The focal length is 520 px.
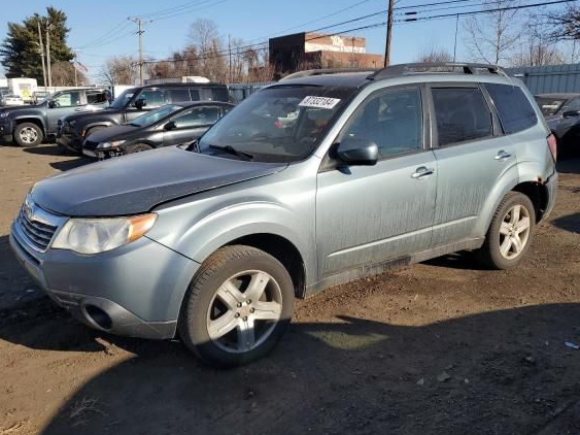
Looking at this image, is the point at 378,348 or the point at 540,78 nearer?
the point at 378,348

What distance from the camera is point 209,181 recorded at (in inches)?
128

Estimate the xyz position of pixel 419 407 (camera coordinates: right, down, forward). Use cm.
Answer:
(73, 106, 295)

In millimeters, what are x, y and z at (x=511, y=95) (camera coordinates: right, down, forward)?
(2098, -1157, 5002)

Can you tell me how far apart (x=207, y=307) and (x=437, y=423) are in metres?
1.42

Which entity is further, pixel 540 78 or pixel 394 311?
pixel 540 78

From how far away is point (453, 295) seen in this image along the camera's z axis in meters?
4.51

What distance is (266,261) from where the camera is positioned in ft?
10.8

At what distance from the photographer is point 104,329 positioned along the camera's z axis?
9.78ft

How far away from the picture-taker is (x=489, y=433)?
272 cm

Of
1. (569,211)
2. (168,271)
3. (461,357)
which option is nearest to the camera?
(168,271)

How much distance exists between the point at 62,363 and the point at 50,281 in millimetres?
715

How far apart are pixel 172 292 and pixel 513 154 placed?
3345 mm

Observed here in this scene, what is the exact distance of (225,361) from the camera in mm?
3226

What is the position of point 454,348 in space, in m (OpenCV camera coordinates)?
(1.13, 0.90, 3.62)

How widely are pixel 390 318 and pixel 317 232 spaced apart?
3.44 feet

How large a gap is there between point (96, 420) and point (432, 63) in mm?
3778

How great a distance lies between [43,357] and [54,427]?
2.72 ft

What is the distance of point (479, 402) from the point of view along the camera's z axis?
9.82 feet

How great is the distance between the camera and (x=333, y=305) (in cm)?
428

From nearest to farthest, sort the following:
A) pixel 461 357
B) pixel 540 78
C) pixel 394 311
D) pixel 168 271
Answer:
pixel 168 271 < pixel 461 357 < pixel 394 311 < pixel 540 78

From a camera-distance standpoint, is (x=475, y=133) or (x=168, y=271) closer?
(x=168, y=271)

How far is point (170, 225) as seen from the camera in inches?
116
